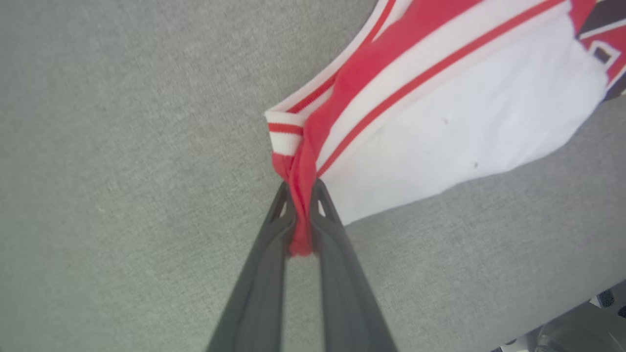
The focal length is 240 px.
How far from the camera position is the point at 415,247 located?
0.15 meters

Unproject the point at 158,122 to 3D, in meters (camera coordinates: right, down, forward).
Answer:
(-0.098, -0.030, 0.152)

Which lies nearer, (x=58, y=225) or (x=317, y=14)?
(x=317, y=14)

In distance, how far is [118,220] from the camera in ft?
0.52

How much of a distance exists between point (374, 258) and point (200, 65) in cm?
16.5

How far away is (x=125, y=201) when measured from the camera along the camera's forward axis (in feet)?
0.52

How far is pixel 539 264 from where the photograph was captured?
6.05 inches

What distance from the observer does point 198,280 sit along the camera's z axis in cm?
15.8

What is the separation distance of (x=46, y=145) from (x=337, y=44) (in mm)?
216

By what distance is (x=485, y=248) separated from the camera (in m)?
0.15

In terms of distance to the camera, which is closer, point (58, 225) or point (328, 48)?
point (328, 48)

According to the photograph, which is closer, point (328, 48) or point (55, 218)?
point (328, 48)

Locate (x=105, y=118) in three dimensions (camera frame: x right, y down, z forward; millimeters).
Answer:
(-137, -34, 156)

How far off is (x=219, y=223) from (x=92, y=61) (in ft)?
0.46

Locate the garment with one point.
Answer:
(440, 122)

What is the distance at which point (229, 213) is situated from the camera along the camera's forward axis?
0.15m

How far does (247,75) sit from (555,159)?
7.85 inches

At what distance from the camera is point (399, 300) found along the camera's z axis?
156 mm
